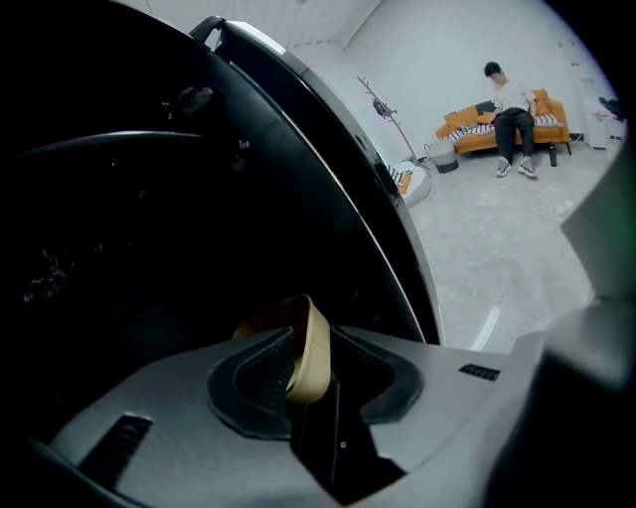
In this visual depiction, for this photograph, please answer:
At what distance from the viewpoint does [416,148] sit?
201.9 cm

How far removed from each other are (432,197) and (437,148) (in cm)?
76.4

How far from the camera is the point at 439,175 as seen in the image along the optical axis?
1.532 meters

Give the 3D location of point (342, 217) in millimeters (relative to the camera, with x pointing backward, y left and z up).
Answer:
(-141, -25, 35)

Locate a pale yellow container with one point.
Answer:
[309, 342]

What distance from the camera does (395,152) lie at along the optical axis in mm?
2056

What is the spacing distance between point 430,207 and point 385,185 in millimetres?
1582

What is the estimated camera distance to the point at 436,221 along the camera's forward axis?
1063mm

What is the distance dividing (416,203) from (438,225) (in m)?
0.547

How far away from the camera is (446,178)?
138.4cm

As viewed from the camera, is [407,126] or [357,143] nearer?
[357,143]

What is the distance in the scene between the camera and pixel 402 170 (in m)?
1.638

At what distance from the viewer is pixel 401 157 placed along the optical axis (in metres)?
2.082

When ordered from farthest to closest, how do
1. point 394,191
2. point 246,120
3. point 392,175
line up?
point 392,175 > point 394,191 > point 246,120

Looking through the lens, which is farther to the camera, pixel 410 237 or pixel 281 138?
pixel 410 237

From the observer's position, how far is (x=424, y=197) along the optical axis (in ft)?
4.655

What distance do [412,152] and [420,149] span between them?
2.053 feet

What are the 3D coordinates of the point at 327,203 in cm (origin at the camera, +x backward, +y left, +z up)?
(-13.6, -1.0, 4.7)

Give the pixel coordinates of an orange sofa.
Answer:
[481,143]
